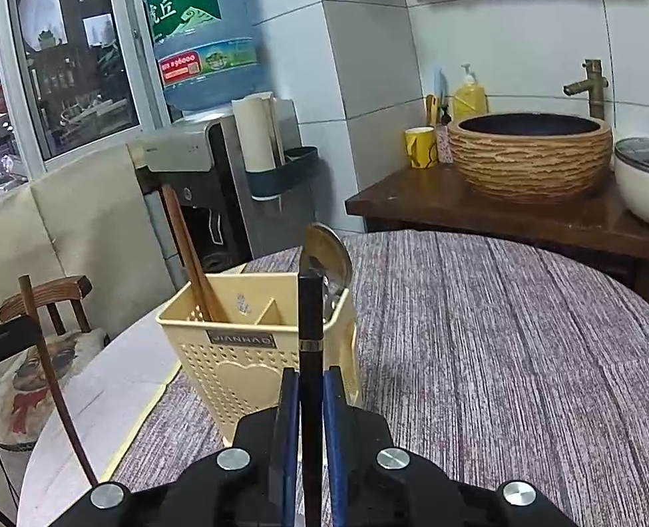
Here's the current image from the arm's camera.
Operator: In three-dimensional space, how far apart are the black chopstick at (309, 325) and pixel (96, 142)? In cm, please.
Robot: 112.4 centimeters.
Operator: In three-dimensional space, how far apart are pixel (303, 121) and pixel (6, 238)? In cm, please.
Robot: 81.5 centimeters.
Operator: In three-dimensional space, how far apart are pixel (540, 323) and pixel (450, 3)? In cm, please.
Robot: 98.0 centimeters.
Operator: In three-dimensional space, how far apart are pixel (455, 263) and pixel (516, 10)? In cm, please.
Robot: 79.7 centimeters.
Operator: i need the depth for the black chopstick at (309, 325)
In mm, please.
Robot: 107 millimeters.
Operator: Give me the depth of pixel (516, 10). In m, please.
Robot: 0.857 meters.
